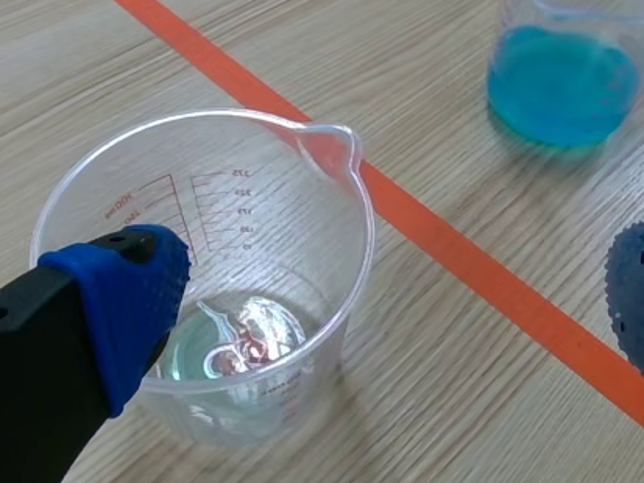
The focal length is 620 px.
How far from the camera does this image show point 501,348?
0.244m

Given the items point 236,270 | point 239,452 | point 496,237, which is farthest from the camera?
point 496,237

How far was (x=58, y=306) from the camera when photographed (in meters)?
0.085

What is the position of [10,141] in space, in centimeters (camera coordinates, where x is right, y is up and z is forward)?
(-15.4, 5.0, 30.8)

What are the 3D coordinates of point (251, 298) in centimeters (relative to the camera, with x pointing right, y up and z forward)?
(-2.8, -2.3, 25.1)

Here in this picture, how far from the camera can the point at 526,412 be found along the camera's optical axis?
0.228 meters

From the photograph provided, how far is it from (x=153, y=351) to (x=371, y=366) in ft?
0.457

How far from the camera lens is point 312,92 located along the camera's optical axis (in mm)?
333

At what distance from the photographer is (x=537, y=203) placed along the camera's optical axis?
28.9 centimetres

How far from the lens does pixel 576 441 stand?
0.222 m

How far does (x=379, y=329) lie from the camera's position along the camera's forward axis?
248 mm

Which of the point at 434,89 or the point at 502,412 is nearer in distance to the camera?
the point at 502,412

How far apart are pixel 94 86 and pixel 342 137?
204mm

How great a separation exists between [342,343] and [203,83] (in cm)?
17.3

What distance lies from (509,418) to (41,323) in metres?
0.189

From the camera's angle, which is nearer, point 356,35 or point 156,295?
point 156,295

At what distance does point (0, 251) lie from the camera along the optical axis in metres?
0.270

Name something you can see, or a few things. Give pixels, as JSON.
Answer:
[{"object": "clear measuring cup", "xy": [315, 231]}]
